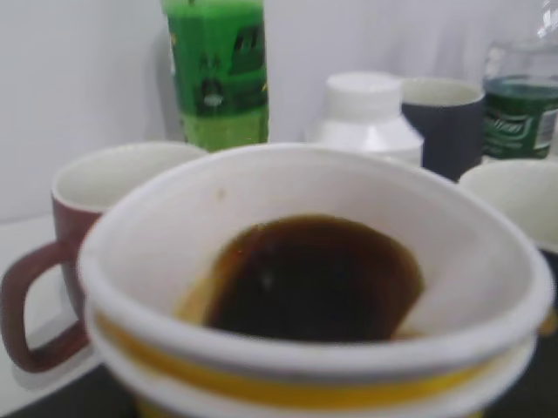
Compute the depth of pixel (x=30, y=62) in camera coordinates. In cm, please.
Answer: 29.5
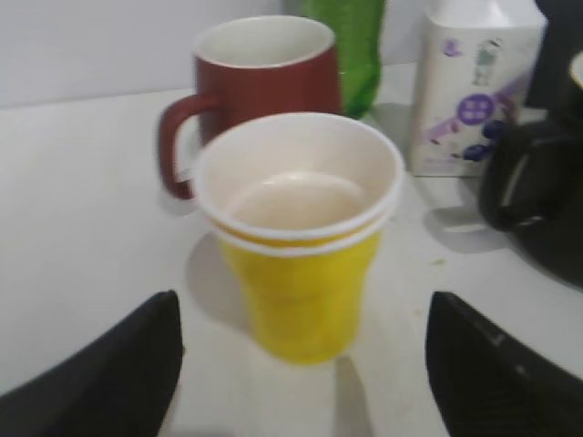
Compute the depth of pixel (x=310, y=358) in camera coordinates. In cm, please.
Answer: 18.2
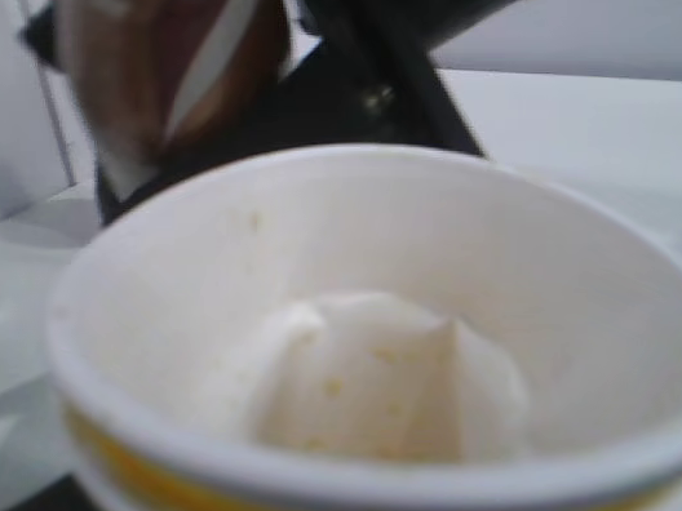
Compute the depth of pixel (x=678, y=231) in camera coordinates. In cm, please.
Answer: 33.5
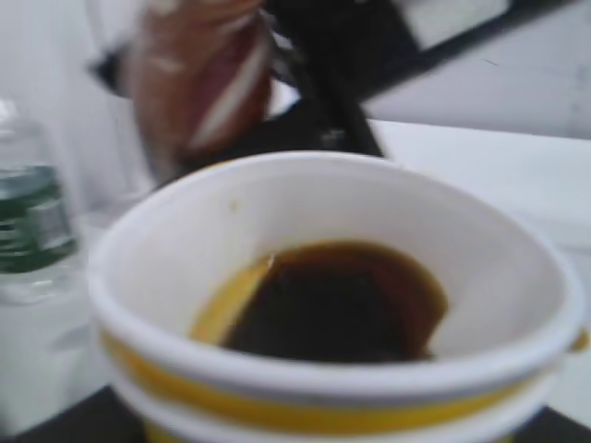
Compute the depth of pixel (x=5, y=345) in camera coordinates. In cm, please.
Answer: 27.0
